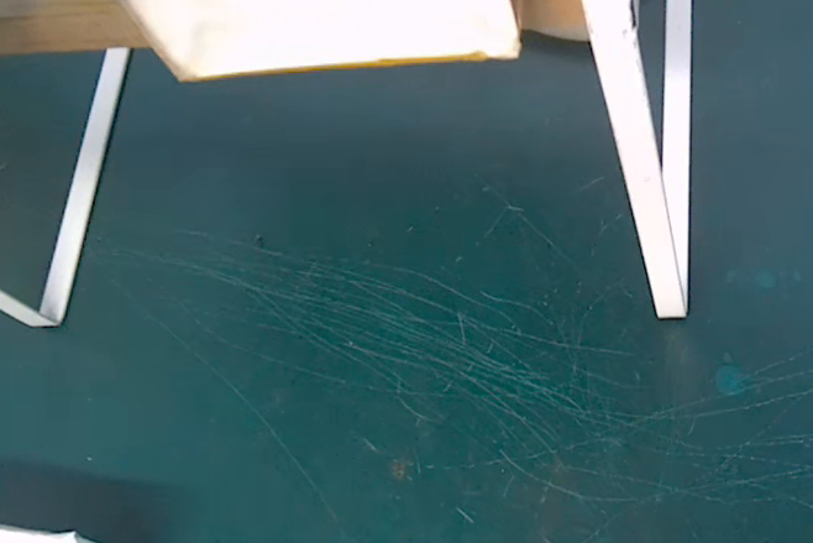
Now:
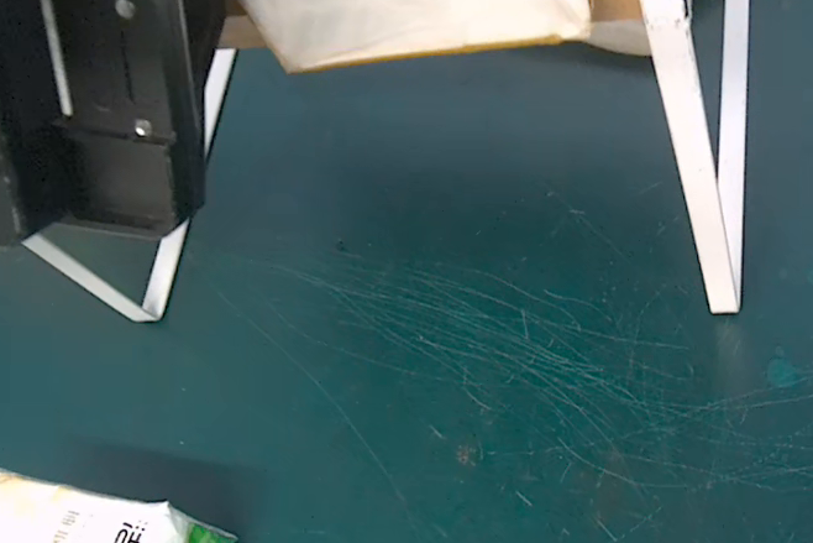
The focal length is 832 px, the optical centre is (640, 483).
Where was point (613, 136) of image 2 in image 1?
[552, 127]
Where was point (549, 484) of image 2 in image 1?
[491, 499]
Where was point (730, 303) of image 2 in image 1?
[677, 307]
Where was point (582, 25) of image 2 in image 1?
[510, 43]
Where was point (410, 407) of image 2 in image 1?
[341, 418]
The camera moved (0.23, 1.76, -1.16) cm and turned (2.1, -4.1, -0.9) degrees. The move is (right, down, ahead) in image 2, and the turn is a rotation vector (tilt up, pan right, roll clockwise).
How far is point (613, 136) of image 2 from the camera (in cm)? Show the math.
Match in image 1: (552, 127)
Lens distortion: small, but non-square pixels can throw off triangulation
Estimated depth ≈ 41.0 cm
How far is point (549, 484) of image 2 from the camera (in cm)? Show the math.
Match in image 1: (491, 499)
Lens distortion: small
With the camera's turn undone = (491, 499) rotated by (-2.1, 4.1, 0.9) degrees = (551, 527)
Parallax in y = 527 - 484 = 43 px
Pixels from centre = 527 - 483 = 44 px
Depth = (focal length · move down - pixels from centre · move ahead) / parallax = (832 · 1.76 - 44 · (-1.16)) / 43 = (1464.32 - (-51.04)) / 43 = 1515.36 / 43 = 35.2 cm
